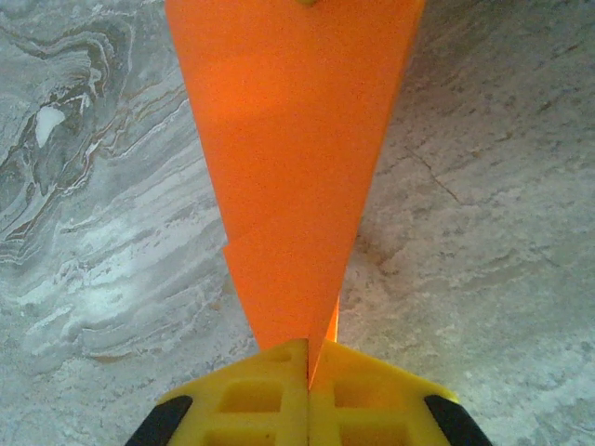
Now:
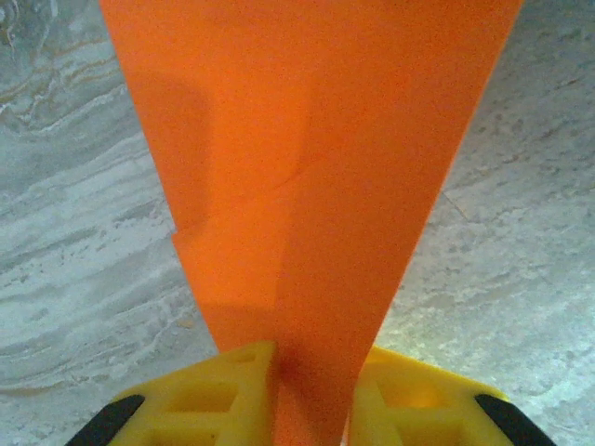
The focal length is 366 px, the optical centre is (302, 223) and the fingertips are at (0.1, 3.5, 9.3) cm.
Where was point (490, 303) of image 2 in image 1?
[488, 287]
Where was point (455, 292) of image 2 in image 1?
[450, 276]
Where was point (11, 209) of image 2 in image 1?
[101, 217]
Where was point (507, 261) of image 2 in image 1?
[505, 243]
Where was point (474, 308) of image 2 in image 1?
[471, 292]
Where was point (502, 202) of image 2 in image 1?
[497, 182]
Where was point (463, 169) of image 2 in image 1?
[454, 152]
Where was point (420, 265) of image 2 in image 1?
[414, 250]
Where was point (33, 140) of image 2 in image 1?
[115, 164]
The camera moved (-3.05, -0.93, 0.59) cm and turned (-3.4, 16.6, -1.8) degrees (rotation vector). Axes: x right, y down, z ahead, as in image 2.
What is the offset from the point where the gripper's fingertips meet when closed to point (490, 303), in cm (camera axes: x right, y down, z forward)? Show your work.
In image 1: (488, 287)
Lens distortion: small
Without the rotation = (488, 287) rotated by (3.4, -16.6, 1.8) degrees = (366, 263)
Parallax in x = 366 - 490 = -124 px
Pixels from centre = 366 - 302 = 64 px
Depth = (focal length * move right - pixels from centre * move ahead) / parallax = (366 * (-3.05) - 64 * 0.59) / (-124) = (-1116.3 - 37.76) / (-124) = -1154.06 / (-124) = 9.3 cm
Right of the camera = (x - centre x) * depth / focal length = (490 - 302) * 9.3 / 366 = 4.8 cm
Down from the camera = (y - centre y) * depth / focal length = (303 - 223) * 9.3 / 366 = 2.0 cm
From the fingertips = (right, down, depth) - fingertips = (4.8, 2.0, 9.3) - (0.1, 3.5, 9.3) = (4.7, -1.5, 0.0) cm
Between the fingers? maybe
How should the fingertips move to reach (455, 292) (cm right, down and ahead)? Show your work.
In image 1: (450, 276)
Lens distortion: small
Without the rotation = (450, 276) rotated by (3.4, -16.6, 1.8) degrees = (335, 254)
Parallax in x = 335 - 455 = -120 px
Pixels from centre = 335 - 302 = 33 px
Depth = (focal length * move right - pixels from centre * move ahead) / parallax = (366 * (-3.05) - 33 * 0.59) / (-120) = (-1116.3 - 19.47) / (-120) = -1135.77 / (-120) = 9.5 cm
Right of the camera = (x - centre x) * depth / focal length = (455 - 302) * 9.5 / 366 = 4.0 cm
Down from the camera = (y - centre y) * depth / focal length = (292 - 223) * 9.5 / 366 = 1.8 cm
From the fingertips = (right, down, depth) - fingertips = (4.0, 1.8, 9.5) - (0.1, 3.5, 9.3) = (3.9, -1.7, 0.2) cm
Between the fingers? maybe
